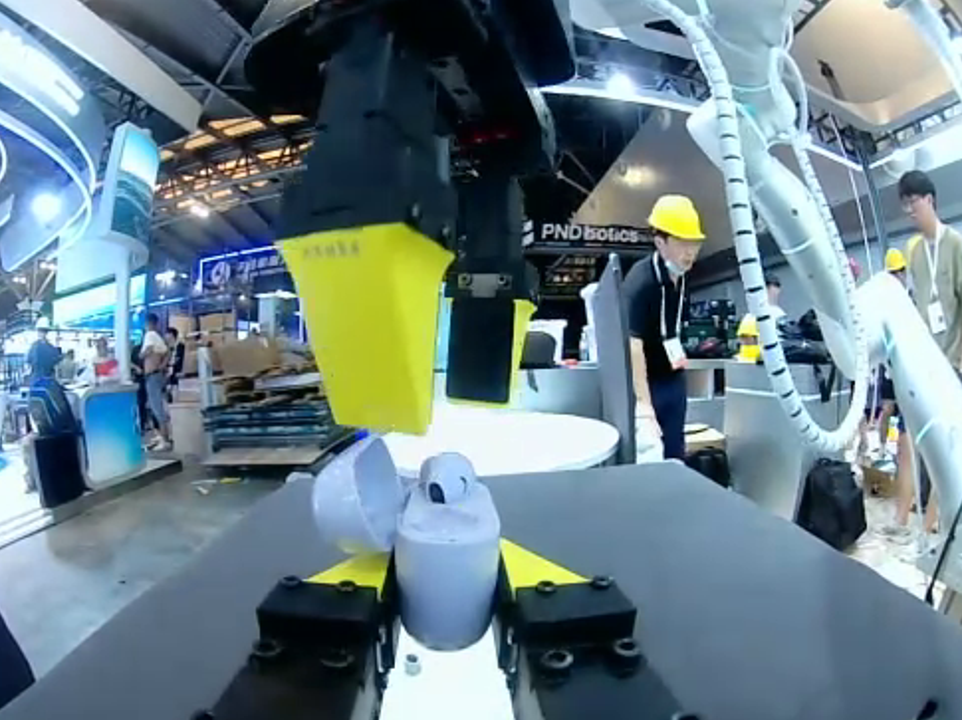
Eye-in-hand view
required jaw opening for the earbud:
14 millimetres.
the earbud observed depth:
102 millimetres.
